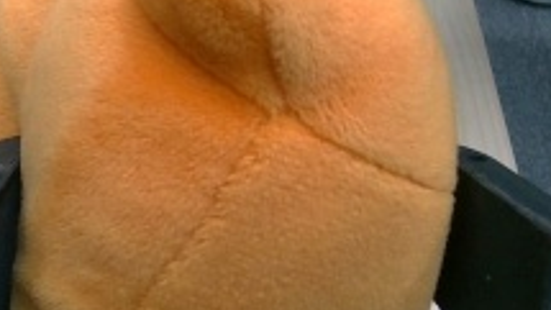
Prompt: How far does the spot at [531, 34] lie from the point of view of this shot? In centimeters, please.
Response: About 143.6cm.

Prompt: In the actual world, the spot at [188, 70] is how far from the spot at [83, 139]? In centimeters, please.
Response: roughly 1.5cm

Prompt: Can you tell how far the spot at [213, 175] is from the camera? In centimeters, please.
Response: I'd say 6.4cm.

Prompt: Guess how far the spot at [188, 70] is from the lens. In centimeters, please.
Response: It's 6.5cm away.

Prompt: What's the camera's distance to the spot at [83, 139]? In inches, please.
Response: Depth: 2.5in.

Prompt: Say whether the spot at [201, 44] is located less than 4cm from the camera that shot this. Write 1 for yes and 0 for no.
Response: 0

